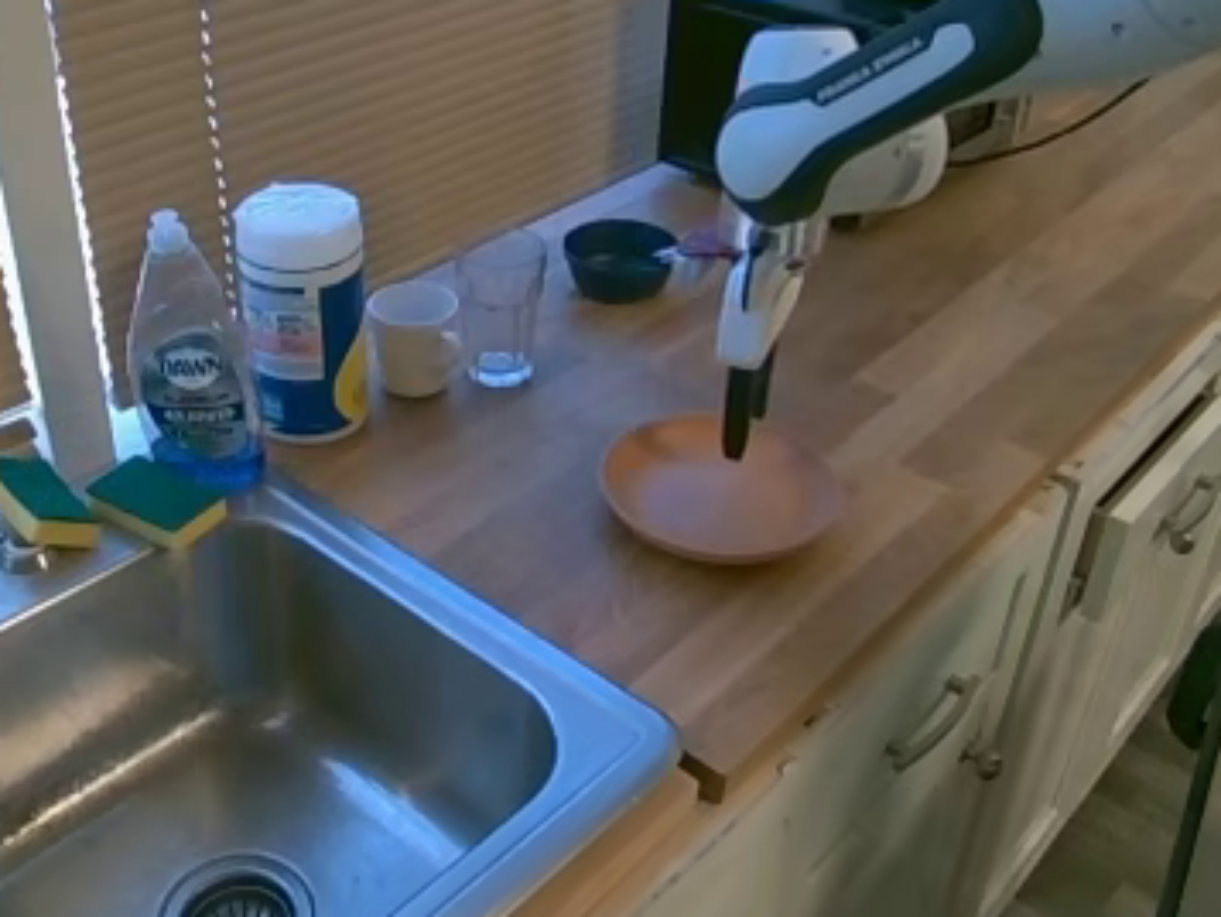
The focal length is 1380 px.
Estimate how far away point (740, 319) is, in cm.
105.6
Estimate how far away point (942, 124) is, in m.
0.99
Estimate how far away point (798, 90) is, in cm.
92.6
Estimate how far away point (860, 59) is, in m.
0.89
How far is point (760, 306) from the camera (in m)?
1.05
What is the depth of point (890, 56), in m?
0.87
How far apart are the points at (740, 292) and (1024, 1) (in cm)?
30.7
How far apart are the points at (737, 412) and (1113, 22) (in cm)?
43.6
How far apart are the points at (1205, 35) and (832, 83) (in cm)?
21.4
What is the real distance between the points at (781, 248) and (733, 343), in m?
0.09
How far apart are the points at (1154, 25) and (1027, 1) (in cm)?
6.9
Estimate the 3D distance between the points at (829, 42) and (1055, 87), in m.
0.22
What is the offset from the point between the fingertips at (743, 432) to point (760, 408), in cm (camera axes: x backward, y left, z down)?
-3.0, -2.2, -1.9
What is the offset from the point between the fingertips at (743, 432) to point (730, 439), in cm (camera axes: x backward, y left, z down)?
4.5, 2.2, 0.3
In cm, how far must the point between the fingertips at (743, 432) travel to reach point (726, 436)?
5.1
